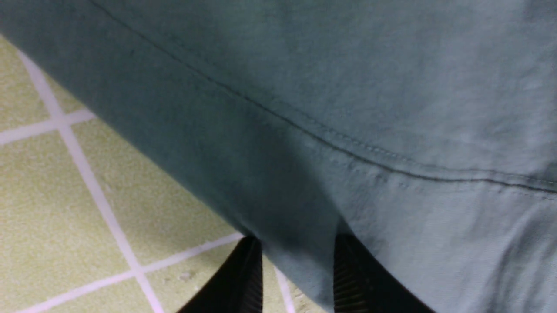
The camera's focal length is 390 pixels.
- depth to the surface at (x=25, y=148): 9.0 cm.
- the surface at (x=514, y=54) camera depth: 11.5 cm.
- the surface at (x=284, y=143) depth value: 10.5 cm.
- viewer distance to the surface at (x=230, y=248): 11.6 cm.
